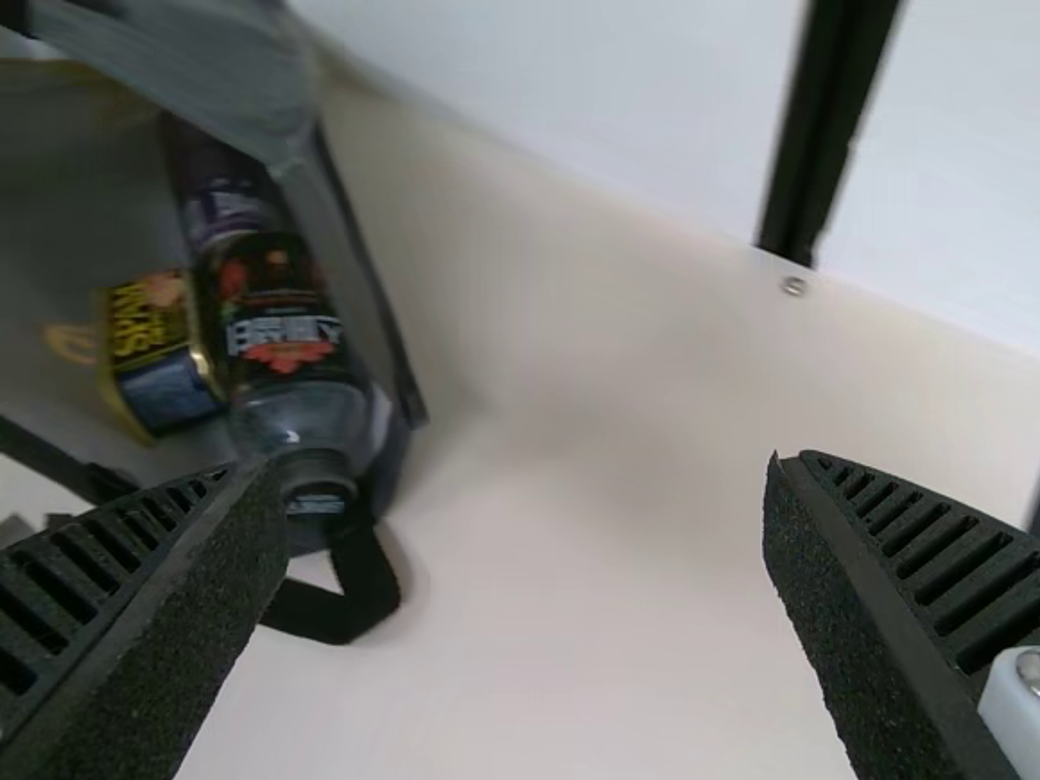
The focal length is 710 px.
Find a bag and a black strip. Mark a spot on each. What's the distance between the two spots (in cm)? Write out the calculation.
Bag: pixel (90, 223), depth ≈ 47.6 cm
Black strip: pixel (847, 31), depth ≈ 31.3 cm
Difference in the image plane ≈ 45.5 cm
Depth difference = 47.6 - 31.3 = 16.3 cm
Distance = √(difference in the image plane² + depth difference²) = √(45.5² + 16.3²) = 48.3 cm
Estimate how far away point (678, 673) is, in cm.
31.9
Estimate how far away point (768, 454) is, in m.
0.371
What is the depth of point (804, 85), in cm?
34.4
